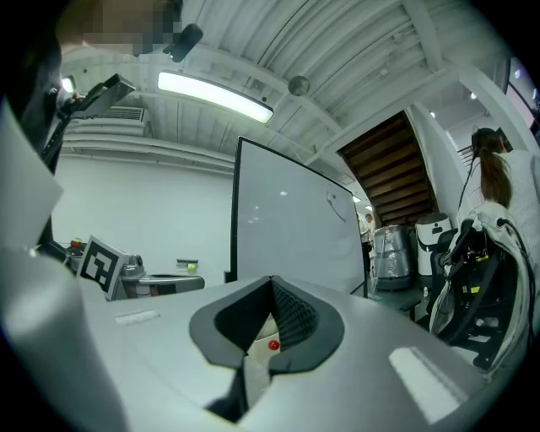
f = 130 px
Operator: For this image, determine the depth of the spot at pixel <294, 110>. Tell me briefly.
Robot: 4.6ft, roughly.
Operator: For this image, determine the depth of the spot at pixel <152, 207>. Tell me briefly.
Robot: Looks like 4.8ft.
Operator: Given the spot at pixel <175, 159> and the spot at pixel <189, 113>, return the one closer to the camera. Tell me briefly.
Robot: The spot at pixel <189, 113>, I think.
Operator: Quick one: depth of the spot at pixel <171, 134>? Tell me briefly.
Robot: Maybe 4.9ft.
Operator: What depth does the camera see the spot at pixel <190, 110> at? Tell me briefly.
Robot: That's 4.0ft.
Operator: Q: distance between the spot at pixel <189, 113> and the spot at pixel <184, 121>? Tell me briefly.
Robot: It's about 0.5ft.
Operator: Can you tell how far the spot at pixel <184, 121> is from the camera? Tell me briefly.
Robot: 4.4ft from the camera.
